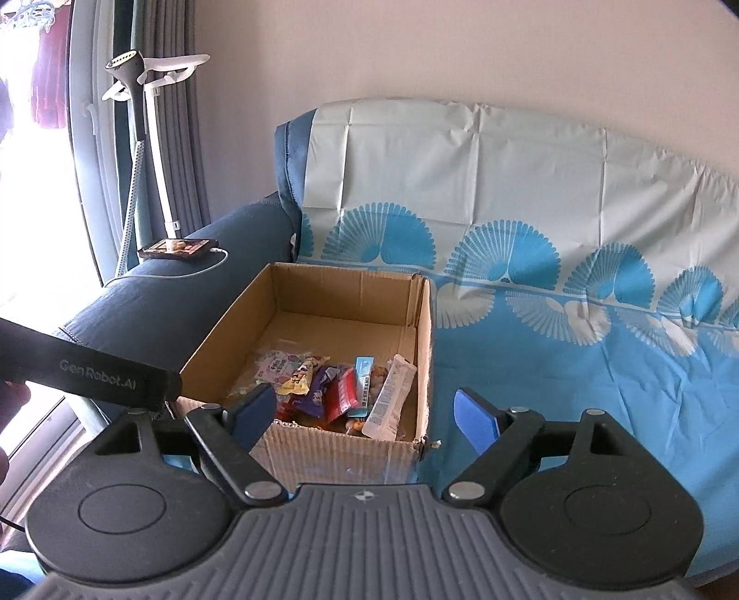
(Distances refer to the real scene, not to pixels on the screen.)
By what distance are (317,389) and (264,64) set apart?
985mm

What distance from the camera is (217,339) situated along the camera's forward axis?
446 millimetres

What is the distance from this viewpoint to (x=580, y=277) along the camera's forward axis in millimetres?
715

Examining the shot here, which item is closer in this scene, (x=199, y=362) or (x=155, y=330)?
(x=199, y=362)

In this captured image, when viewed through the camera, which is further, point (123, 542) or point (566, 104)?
point (566, 104)

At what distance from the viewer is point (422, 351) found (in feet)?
1.618

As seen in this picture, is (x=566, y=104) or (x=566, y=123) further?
(x=566, y=104)

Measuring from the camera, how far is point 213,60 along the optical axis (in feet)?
2.814

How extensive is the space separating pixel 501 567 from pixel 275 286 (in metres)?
0.627

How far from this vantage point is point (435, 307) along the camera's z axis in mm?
726

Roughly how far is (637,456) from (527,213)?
0.770 m

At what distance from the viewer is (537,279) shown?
2.427 feet

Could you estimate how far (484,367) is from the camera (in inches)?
22.52

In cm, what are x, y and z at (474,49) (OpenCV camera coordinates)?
(28.2, -68.5, 69.2)

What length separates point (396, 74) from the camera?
0.785 meters

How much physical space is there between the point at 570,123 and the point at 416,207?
0.448 m

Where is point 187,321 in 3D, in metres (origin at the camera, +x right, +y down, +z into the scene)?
(-0.285, 0.021, 0.498)
